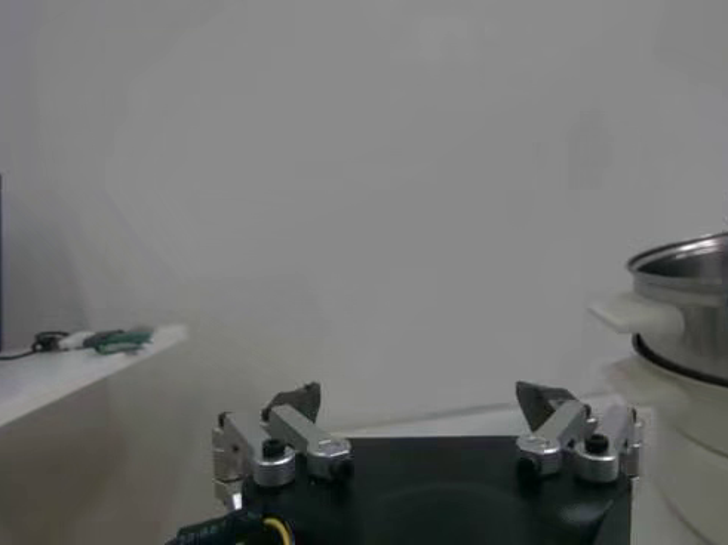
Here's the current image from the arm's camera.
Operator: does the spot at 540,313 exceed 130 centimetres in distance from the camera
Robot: No
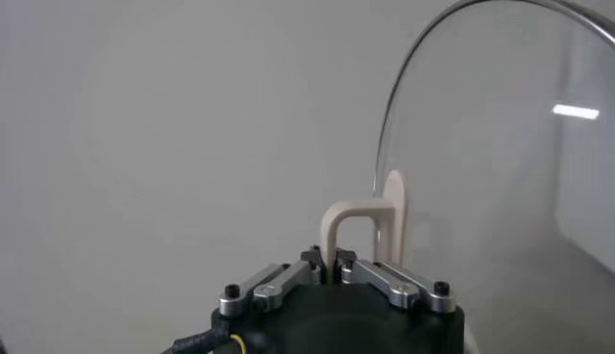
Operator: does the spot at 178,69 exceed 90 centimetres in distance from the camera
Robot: No
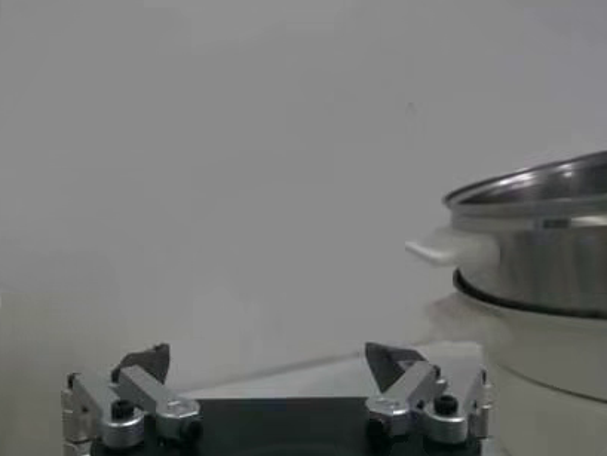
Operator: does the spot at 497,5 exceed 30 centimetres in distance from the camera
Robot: Yes
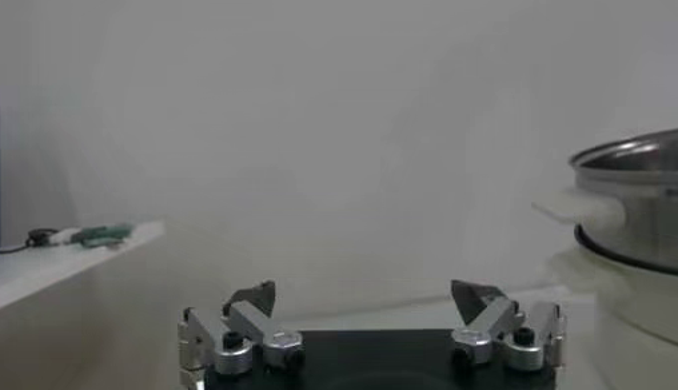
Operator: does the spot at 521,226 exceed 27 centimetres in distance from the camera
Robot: Yes
